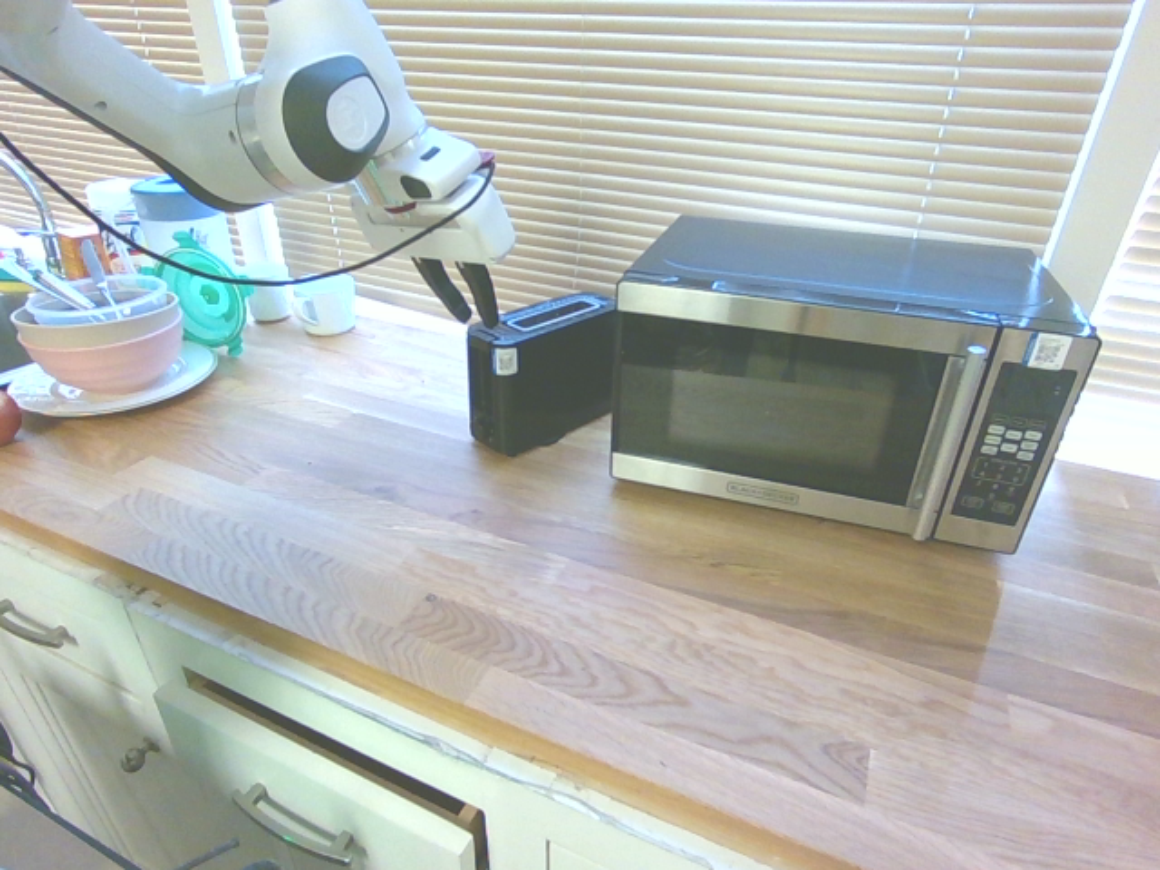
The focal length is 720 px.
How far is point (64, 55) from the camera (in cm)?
45.4
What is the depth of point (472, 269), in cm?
72.6
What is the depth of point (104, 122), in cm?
51.8
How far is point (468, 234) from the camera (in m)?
0.67
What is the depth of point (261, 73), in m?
0.53
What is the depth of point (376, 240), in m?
0.78
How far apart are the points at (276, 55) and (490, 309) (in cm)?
30.7
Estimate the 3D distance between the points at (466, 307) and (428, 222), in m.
0.14
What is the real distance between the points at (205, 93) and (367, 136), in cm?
12.9
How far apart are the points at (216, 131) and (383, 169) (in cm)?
13.6
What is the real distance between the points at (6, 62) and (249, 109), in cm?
14.2
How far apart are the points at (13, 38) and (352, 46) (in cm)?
23.6
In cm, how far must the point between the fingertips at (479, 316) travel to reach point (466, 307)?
2.6
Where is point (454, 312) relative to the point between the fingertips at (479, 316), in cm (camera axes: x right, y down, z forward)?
-2.9, -0.5, 0.3
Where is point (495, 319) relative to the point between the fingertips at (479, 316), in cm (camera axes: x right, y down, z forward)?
2.2, 0.8, -2.6
